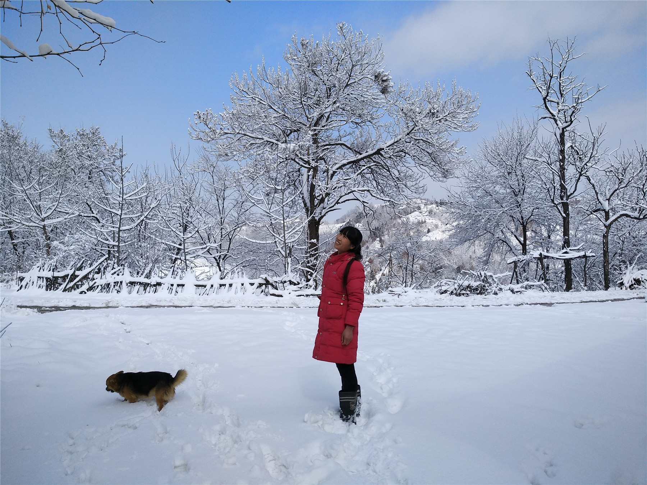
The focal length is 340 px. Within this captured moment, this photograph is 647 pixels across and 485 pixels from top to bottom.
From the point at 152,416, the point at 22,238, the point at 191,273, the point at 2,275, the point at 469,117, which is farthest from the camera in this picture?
the point at 22,238

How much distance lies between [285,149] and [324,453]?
1230 cm

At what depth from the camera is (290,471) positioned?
2352 millimetres

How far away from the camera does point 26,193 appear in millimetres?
15703

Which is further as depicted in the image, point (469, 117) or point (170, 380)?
point (469, 117)

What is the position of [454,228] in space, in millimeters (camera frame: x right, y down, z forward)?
(8195, -863, 21344)

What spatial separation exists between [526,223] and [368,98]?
12.2 meters

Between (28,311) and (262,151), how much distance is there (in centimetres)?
948

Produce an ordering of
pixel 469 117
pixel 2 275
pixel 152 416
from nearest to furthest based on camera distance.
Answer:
1. pixel 152 416
2. pixel 469 117
3. pixel 2 275

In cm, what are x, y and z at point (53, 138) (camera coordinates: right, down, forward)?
(-1811, -699, 2291)

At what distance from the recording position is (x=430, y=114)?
13656mm

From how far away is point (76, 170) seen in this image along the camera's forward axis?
20.5m

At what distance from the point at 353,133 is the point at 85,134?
18033 mm

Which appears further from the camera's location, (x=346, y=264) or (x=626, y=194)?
(x=626, y=194)

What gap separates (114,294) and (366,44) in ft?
41.8

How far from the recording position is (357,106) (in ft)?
49.2

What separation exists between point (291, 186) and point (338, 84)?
4939 millimetres

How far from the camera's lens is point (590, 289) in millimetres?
22969

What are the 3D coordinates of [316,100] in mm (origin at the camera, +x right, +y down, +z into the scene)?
(-280, -5986, 14406)

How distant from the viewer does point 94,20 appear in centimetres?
189

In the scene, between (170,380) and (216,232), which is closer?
(170,380)

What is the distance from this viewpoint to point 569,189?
17078 millimetres

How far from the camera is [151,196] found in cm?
1803
